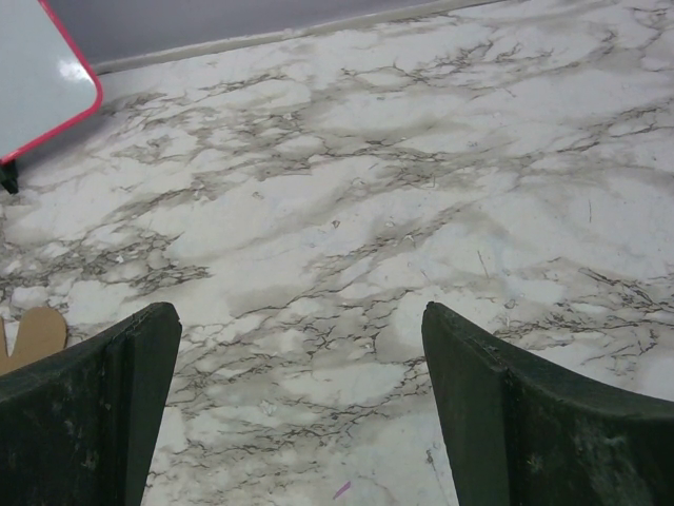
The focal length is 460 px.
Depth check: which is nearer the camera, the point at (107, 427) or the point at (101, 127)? The point at (107, 427)
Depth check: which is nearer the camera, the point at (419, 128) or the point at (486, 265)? The point at (486, 265)
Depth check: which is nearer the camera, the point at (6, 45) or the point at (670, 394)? The point at (670, 394)
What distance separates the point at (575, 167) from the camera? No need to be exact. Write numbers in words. Thirteen inches
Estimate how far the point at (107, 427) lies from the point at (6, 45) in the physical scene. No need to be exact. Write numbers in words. Twenty inches
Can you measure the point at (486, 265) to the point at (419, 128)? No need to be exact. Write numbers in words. Six inches
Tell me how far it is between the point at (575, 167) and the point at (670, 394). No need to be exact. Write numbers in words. Seven inches
